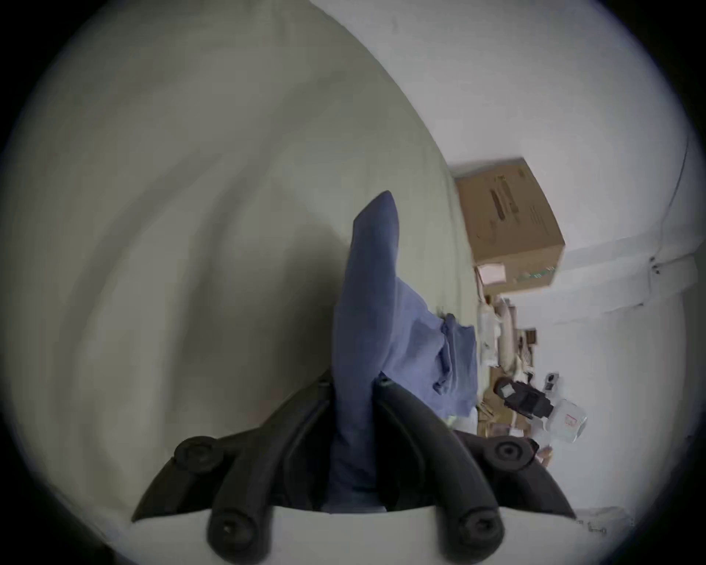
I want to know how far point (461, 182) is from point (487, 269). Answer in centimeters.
60.1 centimeters.
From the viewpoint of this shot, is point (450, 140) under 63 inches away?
Yes.
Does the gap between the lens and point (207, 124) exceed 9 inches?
No.
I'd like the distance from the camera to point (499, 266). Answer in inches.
34.1 inches.
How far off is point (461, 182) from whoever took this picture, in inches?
43.5 inches.
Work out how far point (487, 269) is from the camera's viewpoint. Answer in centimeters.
90.7 centimeters.
